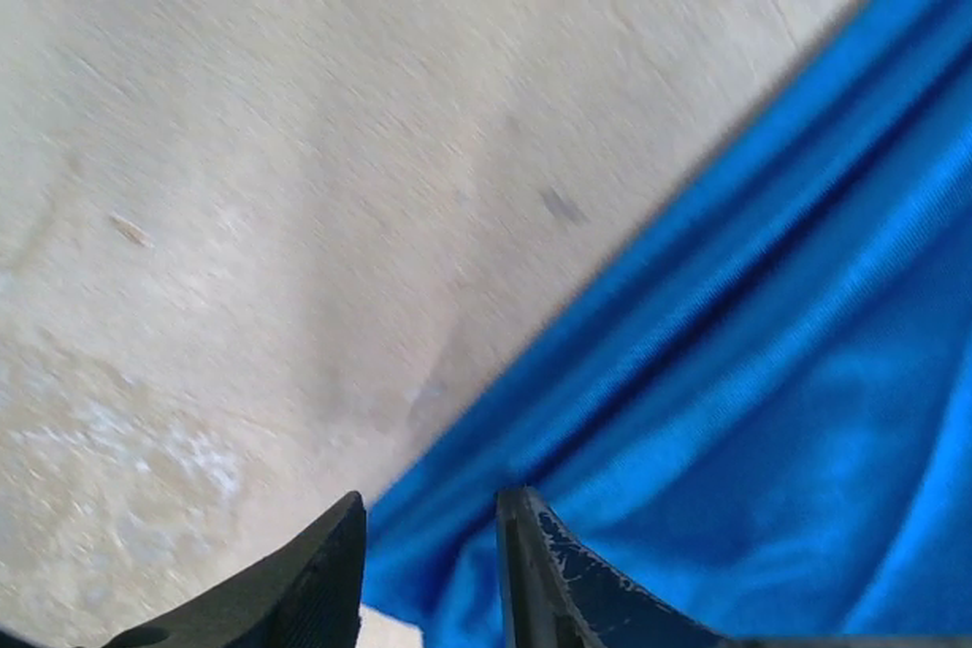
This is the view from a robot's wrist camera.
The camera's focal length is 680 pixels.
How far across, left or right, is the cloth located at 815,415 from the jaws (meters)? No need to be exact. right by 0.09
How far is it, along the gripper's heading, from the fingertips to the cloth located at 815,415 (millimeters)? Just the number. 22
